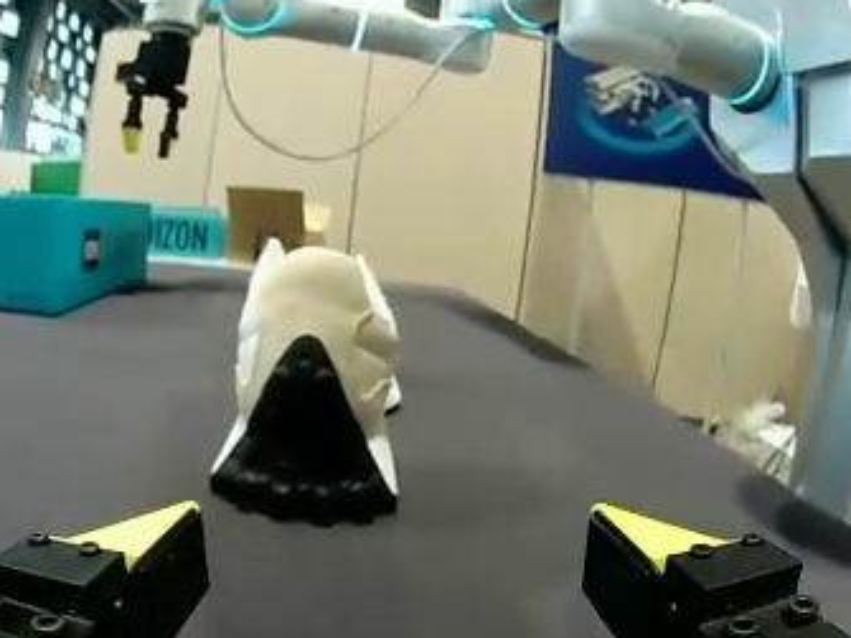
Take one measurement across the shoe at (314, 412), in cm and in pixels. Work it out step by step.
Actual size ≈ 12.4 cm
Endpoints: (299, 519), (337, 253)
Size in the image = √((337 − 299)² + (519 − 253)²) = 269 px
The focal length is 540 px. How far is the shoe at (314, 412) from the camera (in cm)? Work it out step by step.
Depth = focal length × actual size / size in the image = 540 × 12.4 / 269 = 24.9 cm
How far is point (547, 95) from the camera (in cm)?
222.1
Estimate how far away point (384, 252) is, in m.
2.430
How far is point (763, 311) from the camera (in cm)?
238.7
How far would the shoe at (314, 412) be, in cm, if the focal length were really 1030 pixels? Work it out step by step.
Depth = focal length × actual size / size in the image = 1030 × 12.4 / 269 = 47.5 cm
